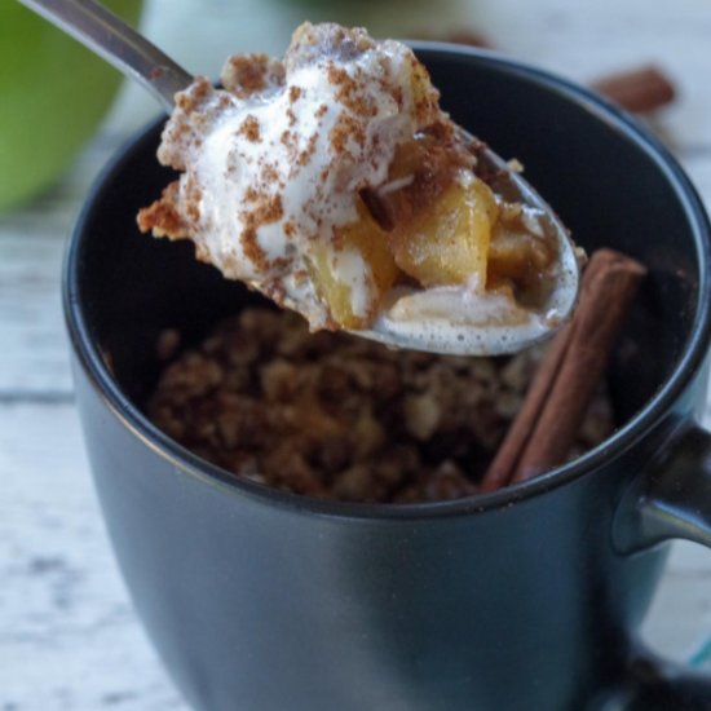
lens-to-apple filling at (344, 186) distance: 10 inches
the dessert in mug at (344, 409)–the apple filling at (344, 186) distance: 2 inches
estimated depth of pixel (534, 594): 9 inches
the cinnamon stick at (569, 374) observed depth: 11 inches
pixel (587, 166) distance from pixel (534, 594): 3 inches
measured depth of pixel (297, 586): 9 inches
